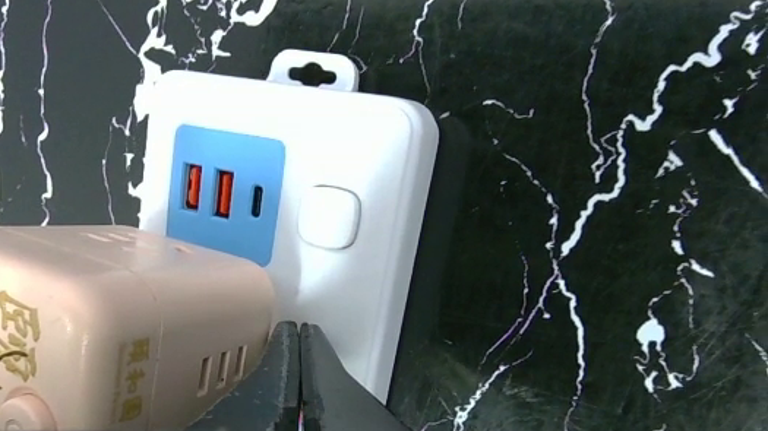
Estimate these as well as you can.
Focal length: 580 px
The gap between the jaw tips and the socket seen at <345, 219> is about three centimetres.
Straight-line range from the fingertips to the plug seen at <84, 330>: seven centimetres.
